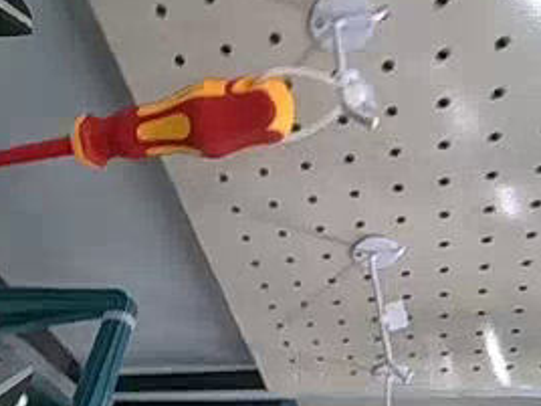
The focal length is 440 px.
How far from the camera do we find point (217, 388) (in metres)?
0.515

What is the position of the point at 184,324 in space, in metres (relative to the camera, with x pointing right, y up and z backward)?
(-0.095, -0.133, -0.476)

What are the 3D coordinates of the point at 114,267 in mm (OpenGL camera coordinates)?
(-155, -64, -425)

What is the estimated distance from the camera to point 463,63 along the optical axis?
243 millimetres

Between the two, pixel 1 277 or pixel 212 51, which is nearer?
pixel 212 51

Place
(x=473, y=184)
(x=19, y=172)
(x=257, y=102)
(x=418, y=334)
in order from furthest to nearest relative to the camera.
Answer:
(x=418, y=334) > (x=19, y=172) > (x=473, y=184) > (x=257, y=102)

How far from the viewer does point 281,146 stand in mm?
286

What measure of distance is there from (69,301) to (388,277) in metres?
0.238

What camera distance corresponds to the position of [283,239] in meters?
0.339

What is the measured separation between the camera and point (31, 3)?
0.269 metres

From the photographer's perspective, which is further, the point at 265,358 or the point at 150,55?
the point at 265,358

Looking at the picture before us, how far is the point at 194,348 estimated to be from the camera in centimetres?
50.6

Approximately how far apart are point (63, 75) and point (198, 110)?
17.9cm

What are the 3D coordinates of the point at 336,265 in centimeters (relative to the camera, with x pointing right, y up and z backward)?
(5.2, -5.0, -35.3)

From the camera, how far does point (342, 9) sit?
22.7 cm

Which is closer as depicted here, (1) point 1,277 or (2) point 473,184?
(2) point 473,184

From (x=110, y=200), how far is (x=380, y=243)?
0.738ft

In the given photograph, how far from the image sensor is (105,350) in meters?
0.213

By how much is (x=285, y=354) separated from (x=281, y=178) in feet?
0.721

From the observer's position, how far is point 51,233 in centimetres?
40.4

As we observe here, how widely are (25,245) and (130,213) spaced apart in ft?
0.434

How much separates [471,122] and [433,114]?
2.4 centimetres

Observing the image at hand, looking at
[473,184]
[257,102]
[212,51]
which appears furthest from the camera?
[473,184]
